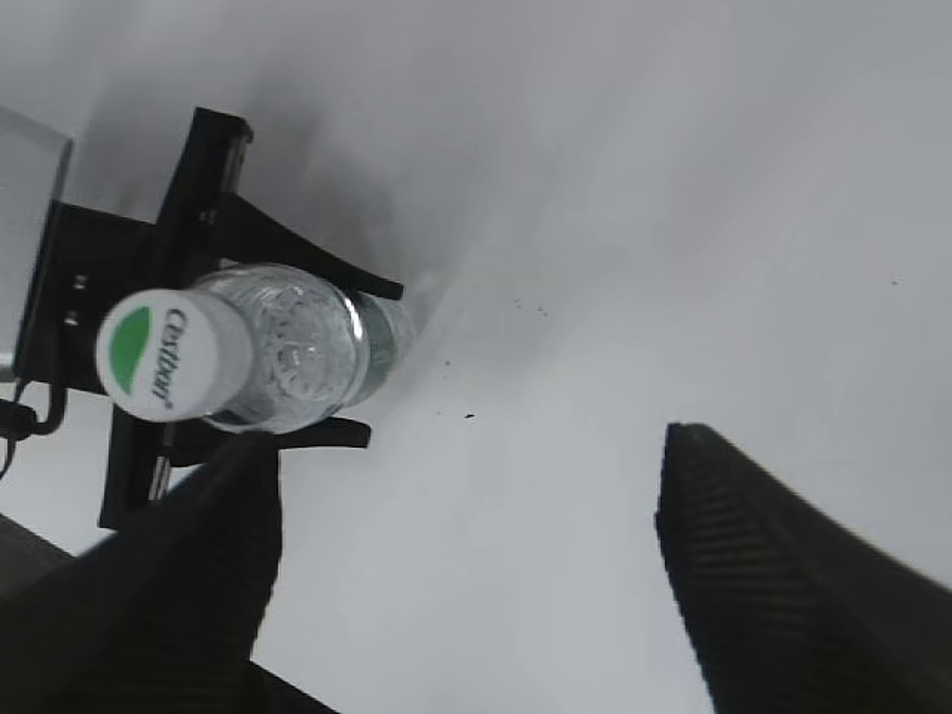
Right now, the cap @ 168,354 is 9 cm from the gripper tips.
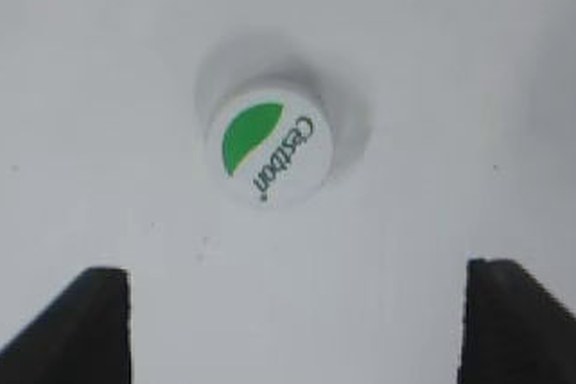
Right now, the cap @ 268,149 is 8 cm from the gripper tips.
